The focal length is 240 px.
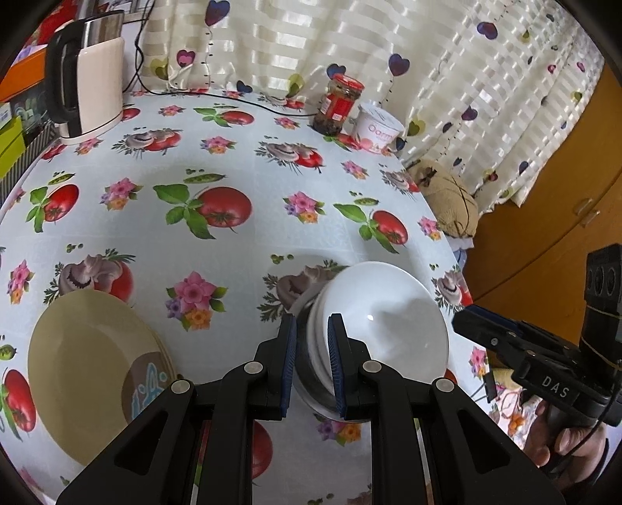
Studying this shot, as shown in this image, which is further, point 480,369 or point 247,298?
point 480,369

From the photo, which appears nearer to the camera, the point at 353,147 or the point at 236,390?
the point at 236,390

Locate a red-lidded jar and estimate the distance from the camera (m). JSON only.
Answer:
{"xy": [339, 105], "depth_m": 0.397}

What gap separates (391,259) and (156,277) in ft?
0.940

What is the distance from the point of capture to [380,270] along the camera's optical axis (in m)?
0.175

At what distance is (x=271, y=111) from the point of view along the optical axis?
448 millimetres

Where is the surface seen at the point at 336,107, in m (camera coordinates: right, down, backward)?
(0.055, -0.302, -0.401)

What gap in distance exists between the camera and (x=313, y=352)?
0.431ft

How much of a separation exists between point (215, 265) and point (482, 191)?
98.9 centimetres

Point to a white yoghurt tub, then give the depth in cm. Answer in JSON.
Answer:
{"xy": [379, 128], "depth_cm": 43.2}

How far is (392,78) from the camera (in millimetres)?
460

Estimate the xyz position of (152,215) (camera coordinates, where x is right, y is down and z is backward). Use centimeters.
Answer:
(-17.6, -5.1, -22.3)

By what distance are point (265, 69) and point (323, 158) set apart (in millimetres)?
280

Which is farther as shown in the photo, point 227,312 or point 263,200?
point 263,200

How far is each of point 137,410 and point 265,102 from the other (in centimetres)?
59.7

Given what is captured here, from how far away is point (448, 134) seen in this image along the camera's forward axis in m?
0.626

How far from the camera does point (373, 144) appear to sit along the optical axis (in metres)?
0.469

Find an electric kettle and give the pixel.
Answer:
[91, 78]

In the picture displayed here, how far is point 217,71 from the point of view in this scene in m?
0.382

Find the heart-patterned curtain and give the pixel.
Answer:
[389,47]

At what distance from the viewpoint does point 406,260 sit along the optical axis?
1.074 feet
